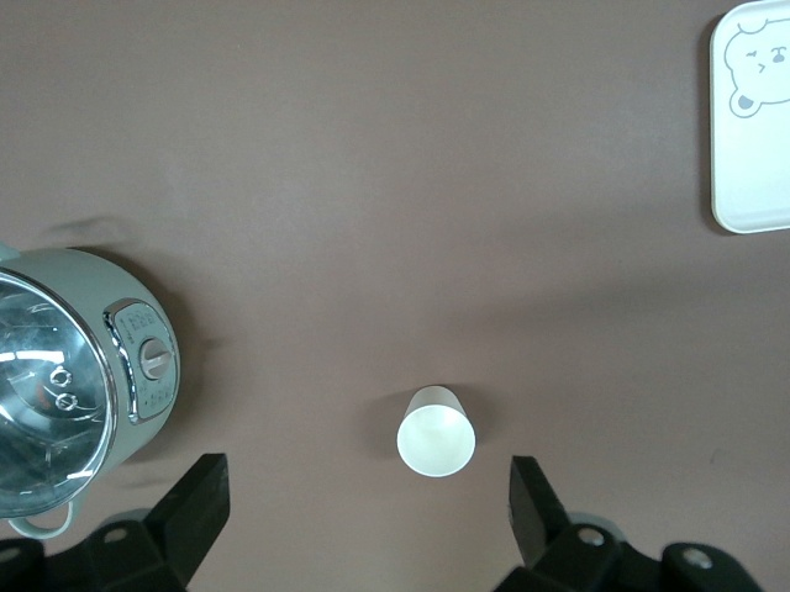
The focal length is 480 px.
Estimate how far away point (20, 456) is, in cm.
49.2
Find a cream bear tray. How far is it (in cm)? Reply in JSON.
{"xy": [749, 43], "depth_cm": 47.0}
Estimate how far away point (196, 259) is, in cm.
53.4
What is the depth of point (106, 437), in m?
0.437
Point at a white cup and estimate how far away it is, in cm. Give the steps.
Location: (437, 432)
Endpoints: (399, 449), (465, 416)
Span in the image = sqrt((465 - 399)**2 + (449 - 416)**2) = 74 px
Physical span ~ 7.3 cm
Depth = focal length * physical span / span in the image = 480 * 7.3 / 74 = 47.4 cm
